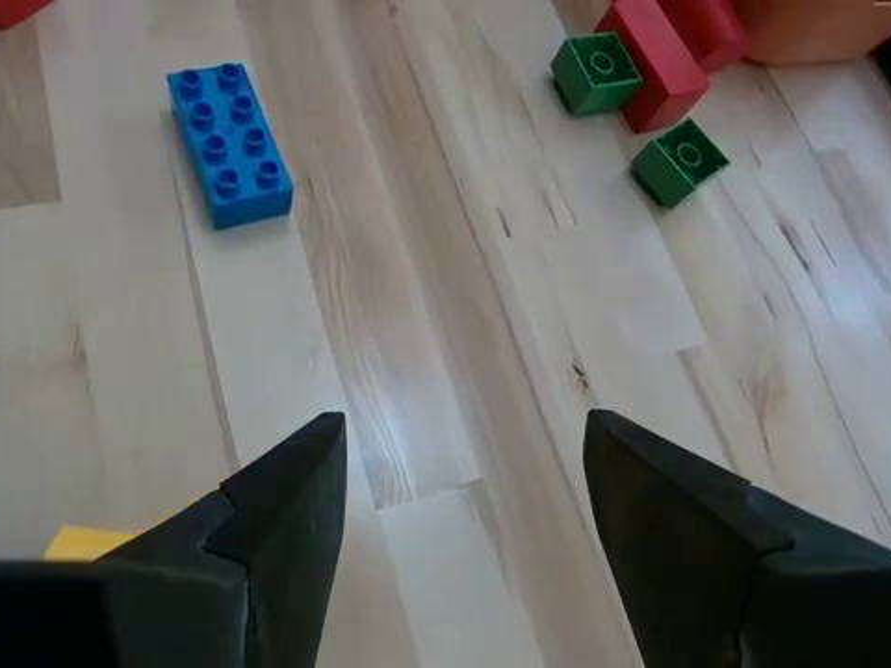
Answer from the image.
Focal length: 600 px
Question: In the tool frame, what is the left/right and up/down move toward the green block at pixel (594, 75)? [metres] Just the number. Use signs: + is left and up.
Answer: (-0.083, 0.073)

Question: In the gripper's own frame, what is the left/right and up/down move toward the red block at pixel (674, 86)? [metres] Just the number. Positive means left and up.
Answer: (-0.122, 0.068)

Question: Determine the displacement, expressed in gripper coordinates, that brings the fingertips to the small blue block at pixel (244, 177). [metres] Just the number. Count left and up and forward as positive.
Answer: (0.074, 0.032, 0.145)

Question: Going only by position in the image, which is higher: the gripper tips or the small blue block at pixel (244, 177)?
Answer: The small blue block at pixel (244, 177).

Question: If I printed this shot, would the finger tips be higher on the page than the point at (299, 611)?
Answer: Yes.

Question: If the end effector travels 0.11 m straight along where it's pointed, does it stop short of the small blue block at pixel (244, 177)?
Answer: Yes.

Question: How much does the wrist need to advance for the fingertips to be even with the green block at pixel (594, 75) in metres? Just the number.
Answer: 0.230

